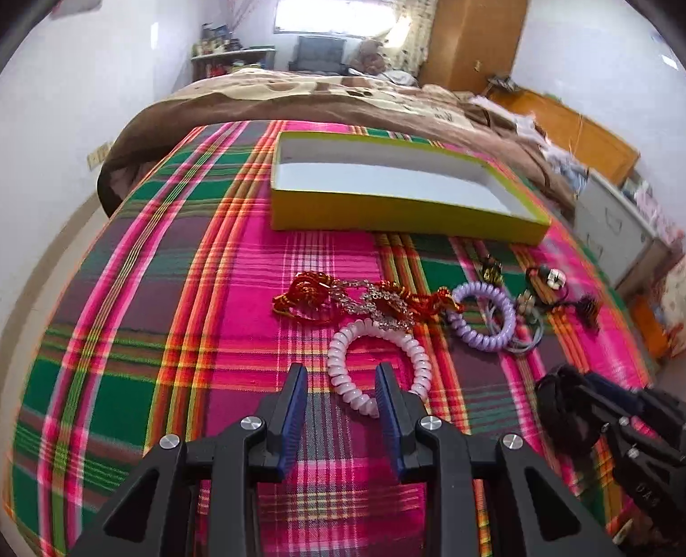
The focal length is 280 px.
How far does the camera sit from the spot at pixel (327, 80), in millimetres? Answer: 1140 millimetres.
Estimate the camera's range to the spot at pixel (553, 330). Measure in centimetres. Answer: 17.2 centimetres.
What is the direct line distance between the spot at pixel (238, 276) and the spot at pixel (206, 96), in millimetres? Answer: 812 millimetres.
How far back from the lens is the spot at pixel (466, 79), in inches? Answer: 65.8 inches.
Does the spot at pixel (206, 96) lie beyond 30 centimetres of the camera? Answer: Yes.
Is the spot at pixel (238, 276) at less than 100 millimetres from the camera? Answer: No.
